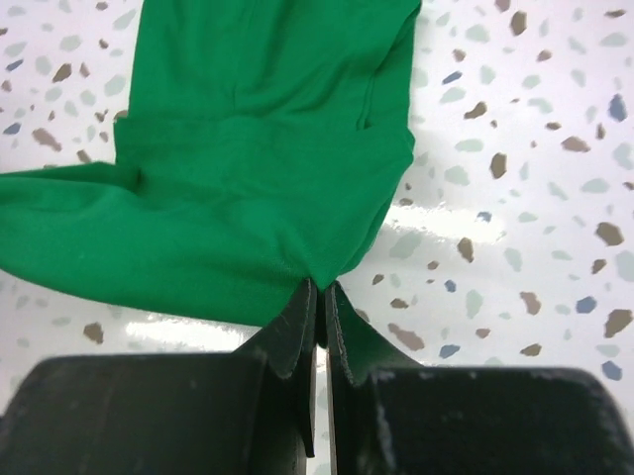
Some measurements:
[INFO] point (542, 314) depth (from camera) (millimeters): 293
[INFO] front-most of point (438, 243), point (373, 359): point (373, 359)
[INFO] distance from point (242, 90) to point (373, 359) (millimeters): 287
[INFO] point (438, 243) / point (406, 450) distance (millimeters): 285
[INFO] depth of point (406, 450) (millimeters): 29
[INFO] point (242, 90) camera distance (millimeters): 311
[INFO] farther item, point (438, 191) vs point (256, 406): point (438, 191)
